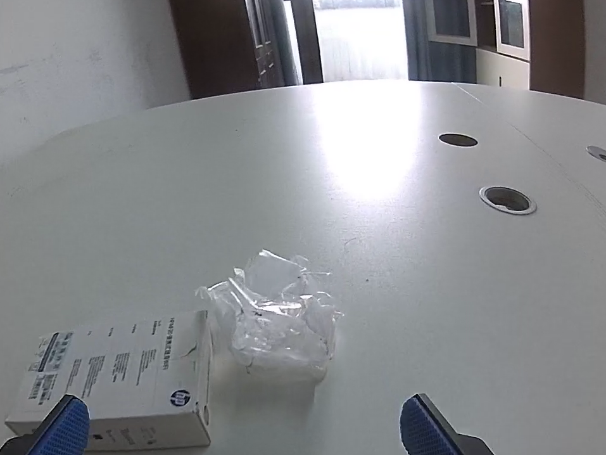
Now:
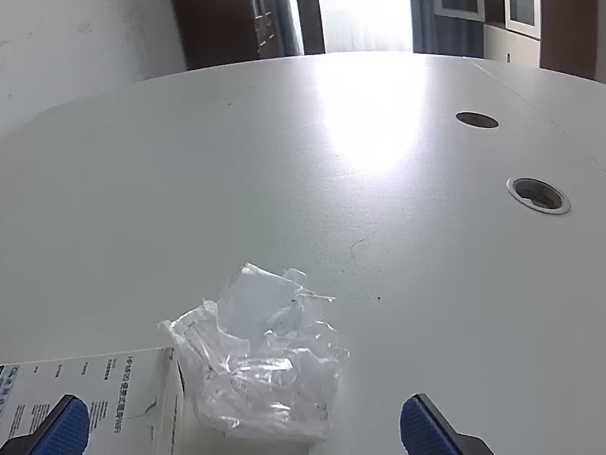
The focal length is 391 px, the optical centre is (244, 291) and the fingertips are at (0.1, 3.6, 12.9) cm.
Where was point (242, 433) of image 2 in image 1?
[265, 363]
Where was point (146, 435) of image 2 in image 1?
[190, 368]
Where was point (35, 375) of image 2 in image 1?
[89, 337]
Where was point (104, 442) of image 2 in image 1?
[155, 376]
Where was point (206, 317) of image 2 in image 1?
[235, 281]
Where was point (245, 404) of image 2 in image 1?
[266, 343]
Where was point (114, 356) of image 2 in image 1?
[158, 318]
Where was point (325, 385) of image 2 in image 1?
[326, 326]
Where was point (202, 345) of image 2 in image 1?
[235, 296]
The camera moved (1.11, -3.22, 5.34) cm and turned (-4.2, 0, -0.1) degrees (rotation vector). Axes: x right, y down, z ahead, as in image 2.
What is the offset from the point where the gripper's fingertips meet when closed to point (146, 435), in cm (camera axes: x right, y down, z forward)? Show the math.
In image 1: (190, 368)
Lens distortion: too large to triangulate
Estimated depth ≈ 14.4 cm
Right of the camera ≈ -3.9 cm
Down from the camera ≈ 5.7 cm
From the fingertips = (right, down, depth) − fingertips = (-3.9, 5.7, 14.4) − (0.1, 3.6, 12.9) = (-4.0, 2.1, 1.5) cm
Is that point where the fingertips would close? no
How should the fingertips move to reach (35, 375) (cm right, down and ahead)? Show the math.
In image 1: (89, 337)
Lens distortion: too large to triangulate
Estimated depth ≈ 17.7 cm
Right of the camera ≈ -10.7 cm
Down from the camera ≈ 4.3 cm
From the fingertips = (right, down, depth) − fingertips = (-10.7, 4.3, 17.7) − (0.1, 3.6, 12.9) = (-10.8, 0.7, 4.8) cm
Is that point where the fingertips would close? no
